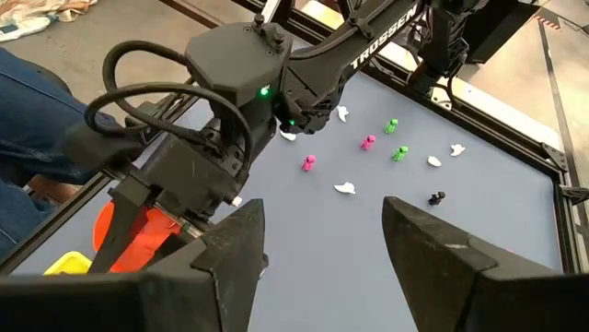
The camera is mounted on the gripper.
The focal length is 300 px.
Of the surface at column 256, row 148 and the surface at column 38, row 28, the camera is farther from the surface at column 38, row 28.
From the camera's viewpoint, the farther of the surface at column 175, row 155 and the surface at column 567, row 85 is the surface at column 567, row 85.
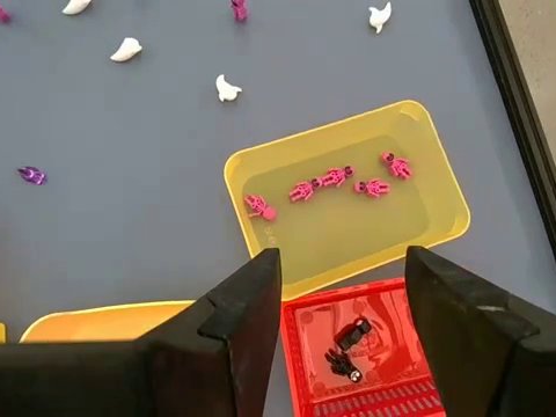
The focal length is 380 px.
From the camera's viewpoint, the farther of the surface at column 306, row 294 and the surface at column 203, row 241 is the surface at column 203, row 241.
